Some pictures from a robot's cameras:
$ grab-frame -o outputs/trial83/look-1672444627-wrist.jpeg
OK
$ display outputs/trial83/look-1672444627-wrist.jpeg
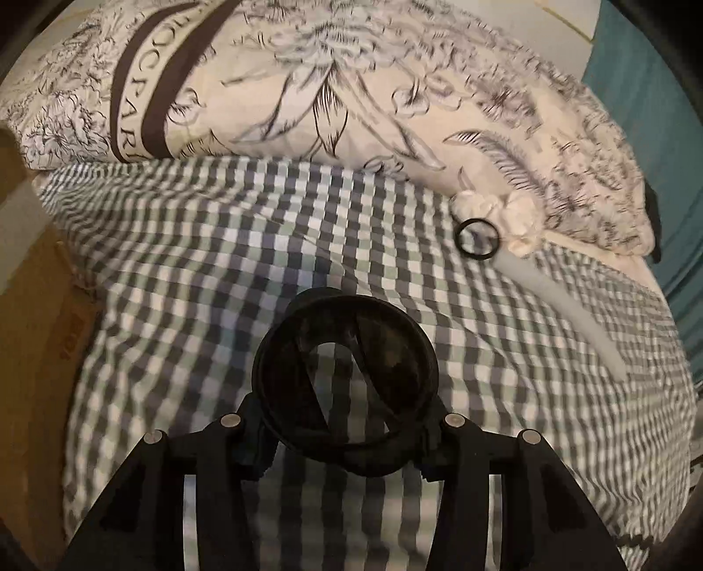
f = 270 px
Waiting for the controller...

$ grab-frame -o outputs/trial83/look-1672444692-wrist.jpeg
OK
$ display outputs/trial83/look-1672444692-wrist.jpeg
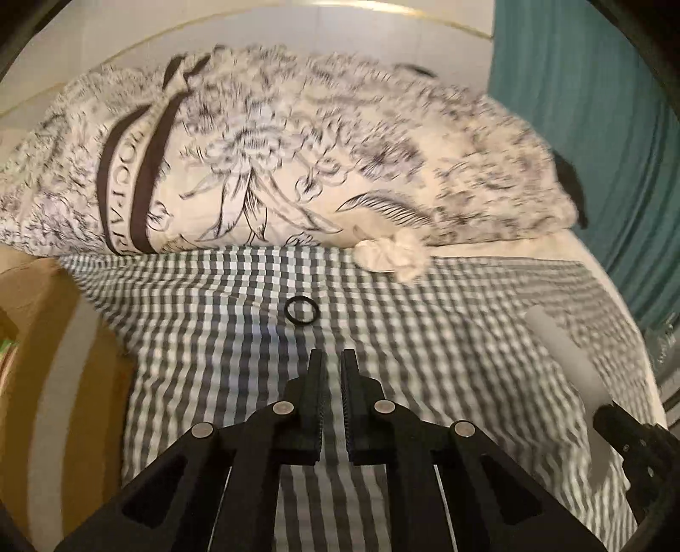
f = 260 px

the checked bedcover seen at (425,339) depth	25.7 cm
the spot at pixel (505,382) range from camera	21.7 cm
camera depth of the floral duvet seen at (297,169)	29.9 cm
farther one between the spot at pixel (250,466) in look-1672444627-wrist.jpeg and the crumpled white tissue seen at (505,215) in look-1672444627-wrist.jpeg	The crumpled white tissue seen at (505,215) in look-1672444627-wrist.jpeg
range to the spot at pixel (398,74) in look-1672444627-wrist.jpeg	17.4 cm
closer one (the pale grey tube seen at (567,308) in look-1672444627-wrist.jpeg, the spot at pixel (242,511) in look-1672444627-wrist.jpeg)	The spot at pixel (242,511) in look-1672444627-wrist.jpeg
